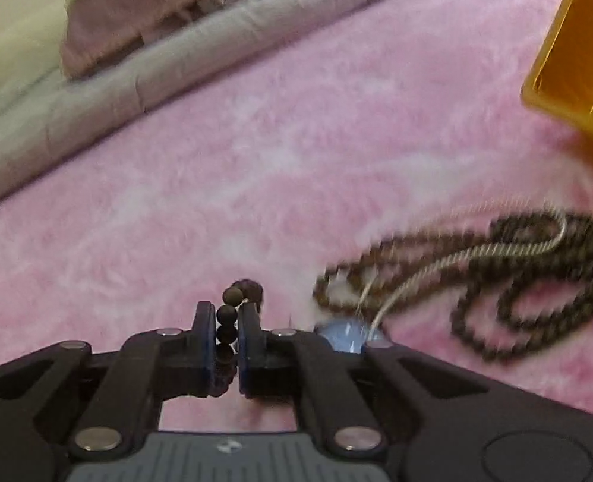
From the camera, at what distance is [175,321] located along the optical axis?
0.960 ft

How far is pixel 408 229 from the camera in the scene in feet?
0.96

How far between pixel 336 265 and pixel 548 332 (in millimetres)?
136

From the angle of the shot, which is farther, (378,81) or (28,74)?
(28,74)

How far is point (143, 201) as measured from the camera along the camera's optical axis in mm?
439

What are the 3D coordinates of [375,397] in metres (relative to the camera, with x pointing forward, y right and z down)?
(0.086, 0.017, 0.032)

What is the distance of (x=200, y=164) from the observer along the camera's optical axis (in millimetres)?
463

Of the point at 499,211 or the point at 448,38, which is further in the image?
the point at 448,38

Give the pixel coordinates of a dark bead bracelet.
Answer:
(235, 303)

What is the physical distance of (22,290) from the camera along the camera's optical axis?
380 mm

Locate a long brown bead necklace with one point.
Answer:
[555, 268]

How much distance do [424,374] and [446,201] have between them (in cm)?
23.3

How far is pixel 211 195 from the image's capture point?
1.342 ft

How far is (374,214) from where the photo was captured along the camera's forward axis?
0.32 m

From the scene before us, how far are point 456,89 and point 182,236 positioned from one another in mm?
302

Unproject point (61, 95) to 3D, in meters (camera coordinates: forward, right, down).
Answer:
(0.602, -0.368, -0.228)

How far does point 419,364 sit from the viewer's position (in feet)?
0.29

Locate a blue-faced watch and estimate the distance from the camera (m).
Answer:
(344, 337), 0.220 m

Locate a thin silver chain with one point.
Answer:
(466, 255)

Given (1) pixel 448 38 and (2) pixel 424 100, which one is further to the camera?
(1) pixel 448 38

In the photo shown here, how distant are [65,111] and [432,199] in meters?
0.55
